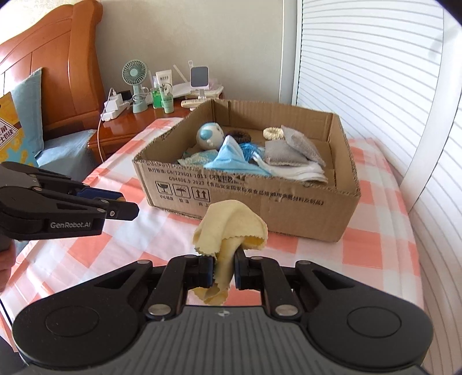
<question>If the cardboard box near (311, 210) were slid straight up to the top edge of the photo, would it still be in the left half?</question>
<answer>no</answer>
<question>Is the wooden nightstand near (116, 132) lost if only the right half of the frame is kept?</question>
<answer>yes</answer>
<question>Hit the cardboard box near (311, 210) sideways toward the nearest side edge of the frame. Which way is that, right or left?</question>
<answer>right</answer>
